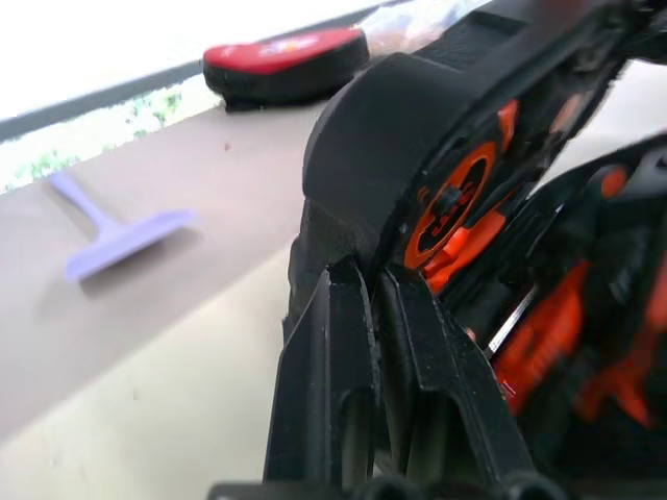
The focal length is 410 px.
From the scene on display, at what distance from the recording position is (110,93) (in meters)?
0.645

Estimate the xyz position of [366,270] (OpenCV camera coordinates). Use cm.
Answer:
(0.7, 0.4, 9.2)

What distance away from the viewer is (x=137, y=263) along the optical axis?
0.997 ft

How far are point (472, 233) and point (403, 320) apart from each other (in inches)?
4.82

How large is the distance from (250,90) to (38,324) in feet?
1.208

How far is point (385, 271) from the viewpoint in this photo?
0.085m

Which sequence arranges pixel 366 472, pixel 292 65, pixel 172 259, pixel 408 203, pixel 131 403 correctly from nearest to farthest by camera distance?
pixel 366 472
pixel 408 203
pixel 131 403
pixel 172 259
pixel 292 65

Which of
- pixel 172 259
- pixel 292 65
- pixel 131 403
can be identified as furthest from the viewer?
pixel 292 65

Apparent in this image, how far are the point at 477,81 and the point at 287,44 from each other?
1.703 ft

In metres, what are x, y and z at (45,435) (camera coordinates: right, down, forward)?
(-0.142, 0.092, 0.201)

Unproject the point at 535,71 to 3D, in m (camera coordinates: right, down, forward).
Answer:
(0.045, -0.040, 0.091)

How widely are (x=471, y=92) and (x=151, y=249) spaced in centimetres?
28.7

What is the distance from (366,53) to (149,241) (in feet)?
1.328

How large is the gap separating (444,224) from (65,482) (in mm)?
196

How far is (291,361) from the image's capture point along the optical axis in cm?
6.6

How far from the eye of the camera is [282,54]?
508 mm

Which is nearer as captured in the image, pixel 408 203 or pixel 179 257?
pixel 408 203

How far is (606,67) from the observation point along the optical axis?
0.146 meters

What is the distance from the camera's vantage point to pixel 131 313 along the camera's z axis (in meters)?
0.262

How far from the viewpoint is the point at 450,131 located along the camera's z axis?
0.081 meters

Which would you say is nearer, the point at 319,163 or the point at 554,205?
the point at 319,163

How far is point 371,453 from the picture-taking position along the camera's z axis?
6.2 cm

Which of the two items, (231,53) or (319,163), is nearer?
(319,163)
